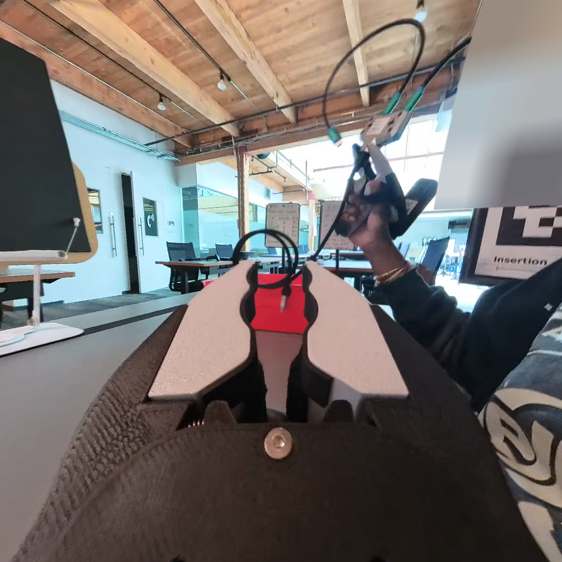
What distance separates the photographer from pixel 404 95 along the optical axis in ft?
11.279

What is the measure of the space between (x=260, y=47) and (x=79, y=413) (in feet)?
13.784

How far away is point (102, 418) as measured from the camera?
0.189 feet

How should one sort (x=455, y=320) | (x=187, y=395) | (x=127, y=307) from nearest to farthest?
(x=187, y=395)
(x=455, y=320)
(x=127, y=307)

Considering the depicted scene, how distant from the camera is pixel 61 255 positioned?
0.464 m

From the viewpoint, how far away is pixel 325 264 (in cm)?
211.9

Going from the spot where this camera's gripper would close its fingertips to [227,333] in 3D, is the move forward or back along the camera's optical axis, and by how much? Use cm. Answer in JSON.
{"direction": "back", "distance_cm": 6.3}

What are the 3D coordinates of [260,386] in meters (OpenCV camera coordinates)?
(-0.023, 0.120, 0.269)

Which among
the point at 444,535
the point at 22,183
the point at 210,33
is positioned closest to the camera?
the point at 444,535

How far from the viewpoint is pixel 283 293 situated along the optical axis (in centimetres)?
35.7

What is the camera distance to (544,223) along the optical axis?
1.470ft

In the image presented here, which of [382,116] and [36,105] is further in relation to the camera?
[36,105]

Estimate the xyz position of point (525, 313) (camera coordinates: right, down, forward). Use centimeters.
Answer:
(27.7, 3.7, 26.8)

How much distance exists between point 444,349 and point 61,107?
5464mm

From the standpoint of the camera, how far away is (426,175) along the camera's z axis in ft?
15.787

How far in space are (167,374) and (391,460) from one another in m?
0.059

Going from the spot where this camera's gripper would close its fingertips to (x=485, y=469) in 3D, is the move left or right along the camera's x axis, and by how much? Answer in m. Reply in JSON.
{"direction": "right", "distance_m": 0.043}

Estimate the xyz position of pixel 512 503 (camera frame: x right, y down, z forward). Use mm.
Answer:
(44, 42, 45)

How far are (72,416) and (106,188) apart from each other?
17.781ft

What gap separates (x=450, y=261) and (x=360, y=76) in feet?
10.975

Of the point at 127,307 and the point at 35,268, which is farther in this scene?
the point at 127,307

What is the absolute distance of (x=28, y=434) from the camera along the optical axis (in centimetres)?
21.4

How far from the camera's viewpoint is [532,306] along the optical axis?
0.263 m

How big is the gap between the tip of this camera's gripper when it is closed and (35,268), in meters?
0.572

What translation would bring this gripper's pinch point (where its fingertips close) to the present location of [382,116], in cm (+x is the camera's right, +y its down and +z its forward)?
(16.0, -24.9, 22.6)

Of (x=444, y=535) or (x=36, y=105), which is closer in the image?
(x=444, y=535)

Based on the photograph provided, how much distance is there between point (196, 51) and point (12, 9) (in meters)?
1.893
